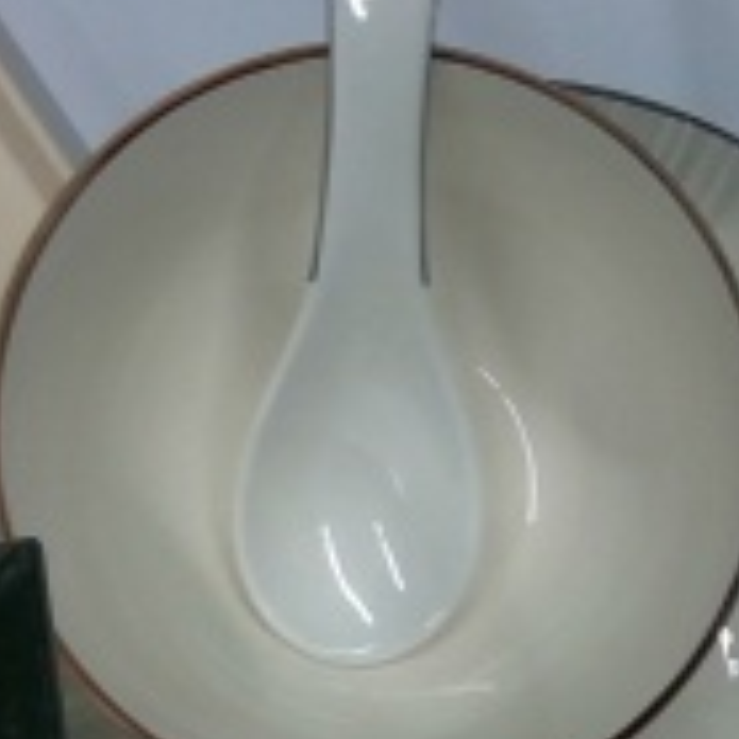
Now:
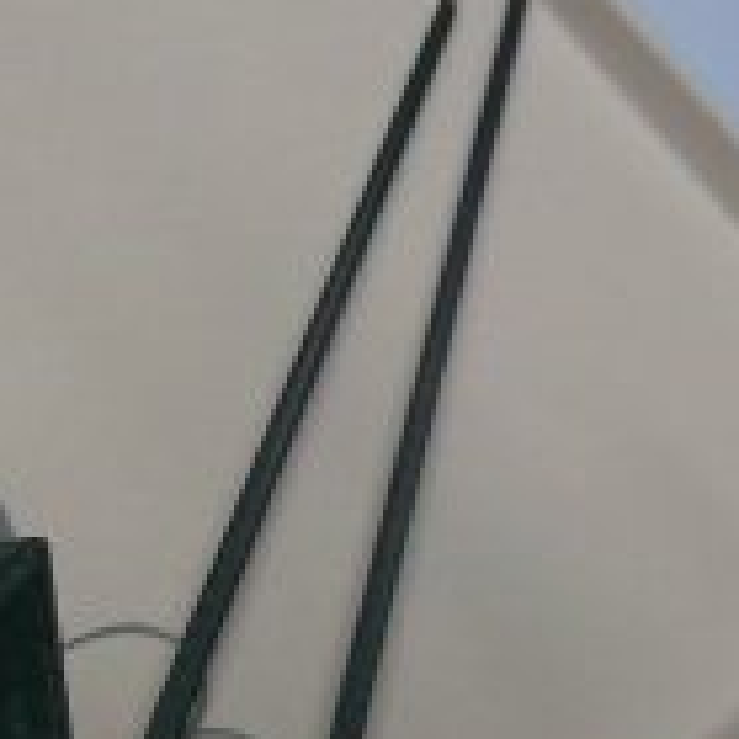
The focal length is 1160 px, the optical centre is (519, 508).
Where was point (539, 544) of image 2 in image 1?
out of view
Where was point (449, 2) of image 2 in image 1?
out of view
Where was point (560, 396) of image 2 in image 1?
out of view
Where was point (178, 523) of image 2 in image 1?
out of view
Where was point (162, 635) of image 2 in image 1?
out of view
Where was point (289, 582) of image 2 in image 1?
out of view
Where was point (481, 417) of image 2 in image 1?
out of view
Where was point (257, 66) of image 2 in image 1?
out of view
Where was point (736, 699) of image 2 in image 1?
out of view
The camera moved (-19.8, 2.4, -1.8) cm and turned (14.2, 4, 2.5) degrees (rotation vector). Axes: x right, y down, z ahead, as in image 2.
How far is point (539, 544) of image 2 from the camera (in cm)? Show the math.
Same point in image 1: out of view, so can't triangulate
Depth ≈ 22.1 cm
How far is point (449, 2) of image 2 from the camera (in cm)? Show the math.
Same point in image 1: out of view, so can't triangulate
Depth ≈ 26.5 cm
